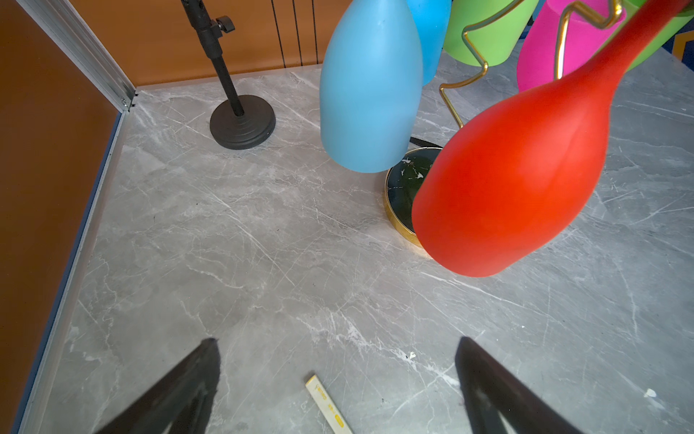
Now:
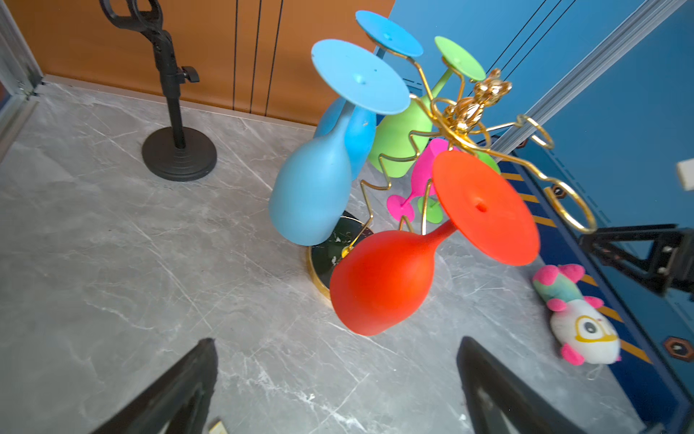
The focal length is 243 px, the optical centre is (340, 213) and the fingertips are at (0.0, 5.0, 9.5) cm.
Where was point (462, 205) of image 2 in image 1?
out of view
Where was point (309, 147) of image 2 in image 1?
[349, 13]
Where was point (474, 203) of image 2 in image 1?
out of view
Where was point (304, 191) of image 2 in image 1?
[354, 82]
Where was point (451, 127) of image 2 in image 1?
out of view
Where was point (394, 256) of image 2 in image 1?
[515, 130]
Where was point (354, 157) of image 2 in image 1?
[424, 38]
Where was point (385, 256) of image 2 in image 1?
[498, 139]
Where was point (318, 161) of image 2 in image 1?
[364, 23]
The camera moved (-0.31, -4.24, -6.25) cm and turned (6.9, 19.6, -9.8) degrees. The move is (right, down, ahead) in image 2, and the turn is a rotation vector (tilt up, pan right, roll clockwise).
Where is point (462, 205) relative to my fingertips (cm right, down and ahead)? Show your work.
Match in image 1: out of view, so can't triangulate
Depth by eye ≈ 13.7 cm
Right of the camera = (x − centre x) × depth ÷ focal length = (462 − 340) × 13.7 ÷ 243 = 6.9 cm
Down from the camera = (y − centre y) × depth ÷ focal length = (205 − 213) × 13.7 ÷ 243 = -0.5 cm
From the fingertips = (right, down, depth) − fingertips = (6.9, -0.5, 13.7) − (0.0, 5.0, 9.5) = (6.9, -5.5, 4.2) cm
If I closed now, would that point be between the fingertips? no
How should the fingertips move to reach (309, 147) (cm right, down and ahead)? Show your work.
Match in image 1: (349, 13)
Lens distortion: small
Corrected for the turn = (349, 13) rotated by (-6.9, -19.6, 9.8) degrees = (297, 51)
Disparity in y = 51 − 147 = -96 px
Pixels from centre = 51 − 213 = -162 px
Depth = (focal length × move down − pixels from centre × move ahead) ÷ disparity = (243 × (-4.24) − (-162) × (-6.25)) ÷ (-96) = (-1030.32 − 1012.5) ÷ (-96) = -2042.82 ÷ (-96) = 21.3 cm
Right of the camera ≈ -2.6 cm
Down from the camera ≈ -5.4 cm
From the fingertips = (right, down, depth) − fingertips = (-2.6, -5.4, 21.3) − (0.0, 5.0, 9.5) = (-2.6, -10.4, 11.8) cm
If I closed now, would that point be between the fingertips? no
